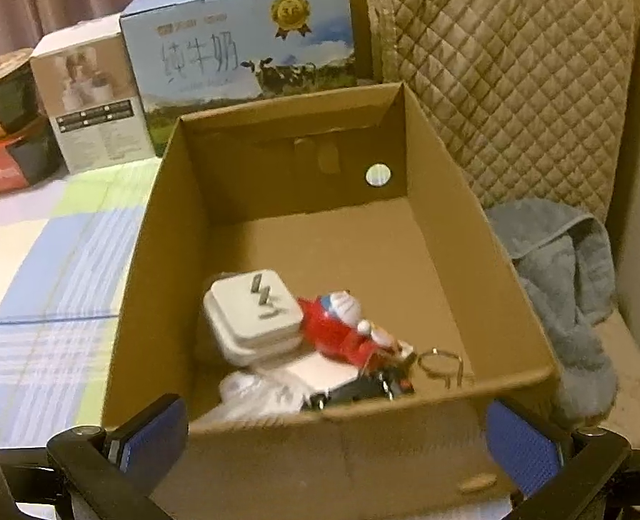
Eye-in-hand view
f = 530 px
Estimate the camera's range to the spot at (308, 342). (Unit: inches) 16 inches.
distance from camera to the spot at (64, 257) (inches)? 22 inches.
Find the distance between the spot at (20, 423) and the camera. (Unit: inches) 15 inches.
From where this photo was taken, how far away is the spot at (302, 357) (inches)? 16 inches.
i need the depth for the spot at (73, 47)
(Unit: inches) 23 inches.
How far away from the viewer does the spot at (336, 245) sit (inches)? 20 inches.
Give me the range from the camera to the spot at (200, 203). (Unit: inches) 20 inches.
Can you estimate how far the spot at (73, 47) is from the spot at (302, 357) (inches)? 19 inches.
